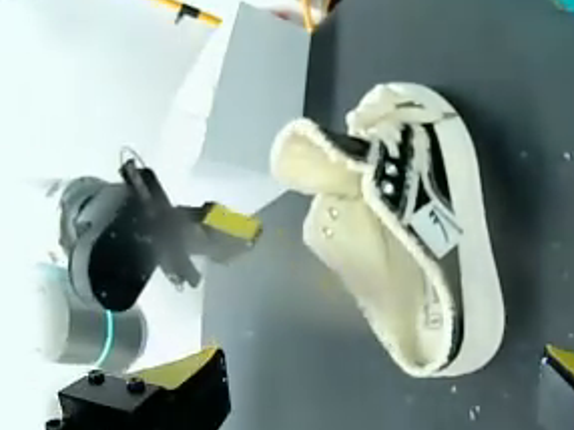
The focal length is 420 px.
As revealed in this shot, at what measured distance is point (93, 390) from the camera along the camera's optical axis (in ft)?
0.258

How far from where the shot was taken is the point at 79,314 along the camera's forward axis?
417 millimetres

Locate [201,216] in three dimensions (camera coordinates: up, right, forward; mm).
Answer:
(-1, -66, 321)

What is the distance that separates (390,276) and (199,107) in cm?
69.9

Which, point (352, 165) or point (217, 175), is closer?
point (352, 165)

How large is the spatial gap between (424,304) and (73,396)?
25.8 centimetres

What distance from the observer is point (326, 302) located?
0.452 m

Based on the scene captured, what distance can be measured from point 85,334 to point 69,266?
0.457 ft

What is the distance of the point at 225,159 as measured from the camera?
0.535 meters

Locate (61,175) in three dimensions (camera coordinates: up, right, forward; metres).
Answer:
(0.144, -0.902, 1.503)

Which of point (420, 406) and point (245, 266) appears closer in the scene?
point (420, 406)

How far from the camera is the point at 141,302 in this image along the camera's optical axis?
153.2 cm

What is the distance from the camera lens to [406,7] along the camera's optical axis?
45.0 cm

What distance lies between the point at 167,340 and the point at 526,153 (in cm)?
150.6

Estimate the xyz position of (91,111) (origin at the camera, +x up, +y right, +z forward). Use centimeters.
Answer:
(41.5, -84.0, 161.6)

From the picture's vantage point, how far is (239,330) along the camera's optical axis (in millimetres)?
645

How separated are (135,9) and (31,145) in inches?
32.11

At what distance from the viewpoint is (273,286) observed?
1.882 feet

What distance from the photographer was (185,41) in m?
1.893

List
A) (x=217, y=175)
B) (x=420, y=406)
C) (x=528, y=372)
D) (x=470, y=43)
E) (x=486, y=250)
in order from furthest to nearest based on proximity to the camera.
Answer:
(x=217, y=175) > (x=470, y=43) > (x=420, y=406) > (x=486, y=250) > (x=528, y=372)

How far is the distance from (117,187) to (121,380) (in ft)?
1.037

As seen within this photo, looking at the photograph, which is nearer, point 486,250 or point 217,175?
point 486,250

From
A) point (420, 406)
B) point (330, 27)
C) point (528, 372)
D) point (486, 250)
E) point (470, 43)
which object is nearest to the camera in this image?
point (528, 372)
